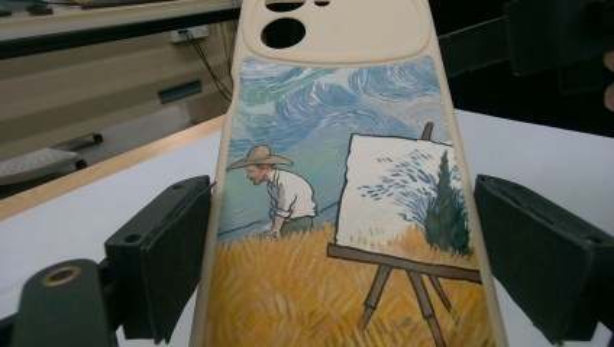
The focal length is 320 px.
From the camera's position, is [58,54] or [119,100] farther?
[119,100]

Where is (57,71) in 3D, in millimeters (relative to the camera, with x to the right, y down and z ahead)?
(-908, -369, 1126)

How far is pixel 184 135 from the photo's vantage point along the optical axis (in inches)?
20.08

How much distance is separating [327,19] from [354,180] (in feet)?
0.221

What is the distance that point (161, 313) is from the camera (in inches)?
2.58

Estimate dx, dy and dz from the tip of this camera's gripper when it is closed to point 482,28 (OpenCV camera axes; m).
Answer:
(0.091, -0.091, 0.066)

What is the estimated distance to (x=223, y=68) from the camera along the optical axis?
160.4 cm

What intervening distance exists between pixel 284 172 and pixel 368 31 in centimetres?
6.4

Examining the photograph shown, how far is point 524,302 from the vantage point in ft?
0.241

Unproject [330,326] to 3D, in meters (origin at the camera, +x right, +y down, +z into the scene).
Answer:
(0.005, 0.035, 0.072)

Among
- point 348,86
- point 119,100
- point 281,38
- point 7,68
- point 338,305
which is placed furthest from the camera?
point 119,100

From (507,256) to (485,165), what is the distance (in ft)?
0.980

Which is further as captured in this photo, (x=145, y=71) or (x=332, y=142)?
(x=145, y=71)

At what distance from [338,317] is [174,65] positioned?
1571 mm

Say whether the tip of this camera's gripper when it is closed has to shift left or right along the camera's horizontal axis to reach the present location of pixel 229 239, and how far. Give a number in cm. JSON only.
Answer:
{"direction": "left", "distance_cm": 3.0}

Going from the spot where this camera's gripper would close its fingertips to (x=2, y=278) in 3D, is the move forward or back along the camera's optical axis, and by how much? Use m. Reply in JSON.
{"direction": "forward", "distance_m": 0.141}

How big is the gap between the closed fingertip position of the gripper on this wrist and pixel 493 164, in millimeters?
296

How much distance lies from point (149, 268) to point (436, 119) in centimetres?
8.4

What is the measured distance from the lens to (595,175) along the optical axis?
12.12 inches

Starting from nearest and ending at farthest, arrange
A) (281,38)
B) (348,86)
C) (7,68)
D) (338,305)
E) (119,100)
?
(338,305) → (348,86) → (281,38) → (7,68) → (119,100)

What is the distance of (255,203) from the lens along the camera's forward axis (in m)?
0.085

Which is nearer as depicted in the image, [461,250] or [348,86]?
[461,250]

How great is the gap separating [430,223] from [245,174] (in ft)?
0.169

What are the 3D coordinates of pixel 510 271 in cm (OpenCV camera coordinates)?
(5.0, 2.4, 7.7)

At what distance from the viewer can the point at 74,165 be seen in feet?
5.400

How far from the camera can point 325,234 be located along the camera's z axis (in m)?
0.081

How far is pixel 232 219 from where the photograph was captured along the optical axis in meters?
0.084
